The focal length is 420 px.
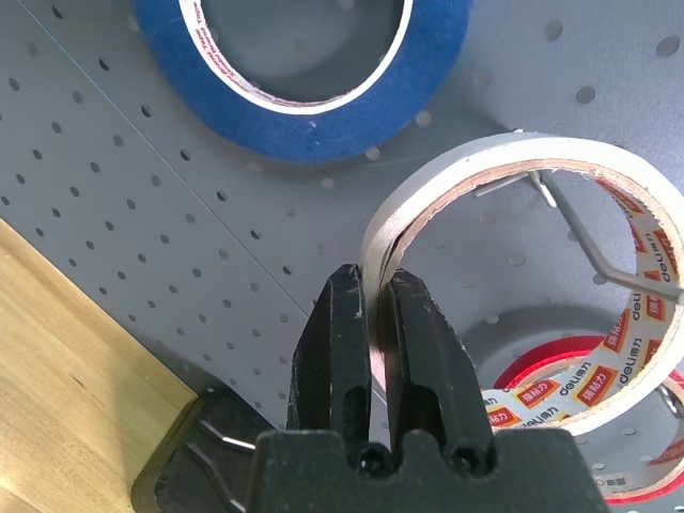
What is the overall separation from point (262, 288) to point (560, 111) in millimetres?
160

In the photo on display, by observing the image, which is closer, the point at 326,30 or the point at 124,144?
the point at 326,30

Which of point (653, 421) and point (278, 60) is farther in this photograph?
point (653, 421)

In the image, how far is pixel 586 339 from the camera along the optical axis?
19.0 centimetres

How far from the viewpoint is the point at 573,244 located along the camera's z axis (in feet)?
0.58

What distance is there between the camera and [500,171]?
10.0 centimetres

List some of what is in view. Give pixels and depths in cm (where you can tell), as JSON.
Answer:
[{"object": "wire hook", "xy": [594, 260]}, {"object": "cream-white tape roll", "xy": [502, 170], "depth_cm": 10.0}]

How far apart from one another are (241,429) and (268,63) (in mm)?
221

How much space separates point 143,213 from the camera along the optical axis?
0.22 m

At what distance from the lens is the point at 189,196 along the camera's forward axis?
0.21 metres

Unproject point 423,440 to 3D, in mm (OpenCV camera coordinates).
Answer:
(12, 27, 60)

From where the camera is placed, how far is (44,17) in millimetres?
180

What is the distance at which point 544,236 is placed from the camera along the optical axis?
0.582 ft

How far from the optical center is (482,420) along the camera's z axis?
0.07m

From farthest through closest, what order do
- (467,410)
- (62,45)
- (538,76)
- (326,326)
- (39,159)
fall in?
(39,159) > (62,45) > (538,76) > (326,326) > (467,410)

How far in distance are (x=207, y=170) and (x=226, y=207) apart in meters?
0.02

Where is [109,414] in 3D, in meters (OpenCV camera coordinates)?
(-0.135, 0.095, 0.248)

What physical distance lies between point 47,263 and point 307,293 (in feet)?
0.55
